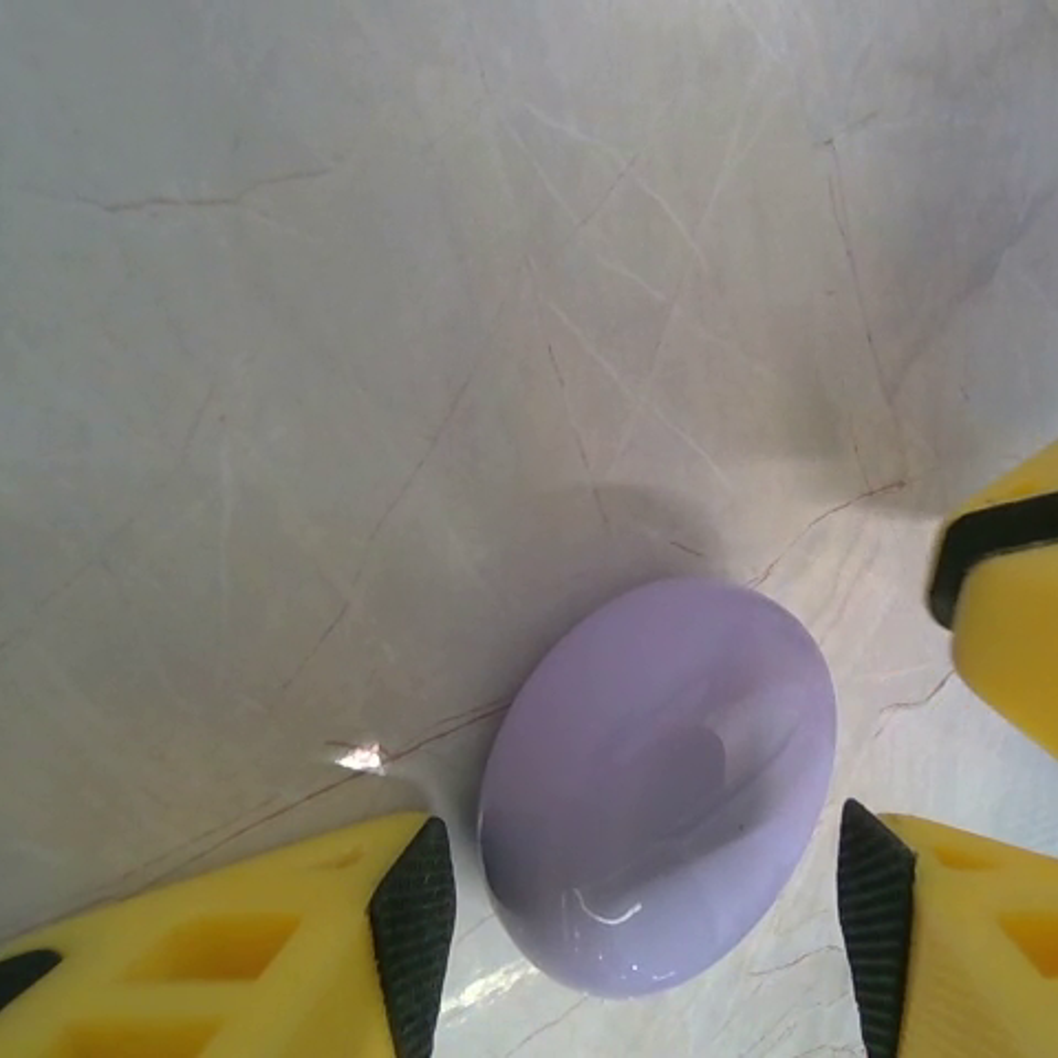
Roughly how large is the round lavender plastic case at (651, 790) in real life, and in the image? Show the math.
True size ≈ 4.5 cm
Edge pixels: (557, 979), (752, 590)
Size in the image = √((752 - 557)² + (979 - 590)²) = 435 px
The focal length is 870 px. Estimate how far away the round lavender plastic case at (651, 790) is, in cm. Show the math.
Distance = focal length · true size / size in the image = 870 · 4.5 / 435 = 9.0 cm
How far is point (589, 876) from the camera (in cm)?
8.4
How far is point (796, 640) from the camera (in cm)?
10.2
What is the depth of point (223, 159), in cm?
6.4
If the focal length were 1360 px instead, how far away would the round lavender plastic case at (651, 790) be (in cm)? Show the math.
Distance = focal length · true size / size in the image = 1360 · 4.5 / 435 = 14.1 cm
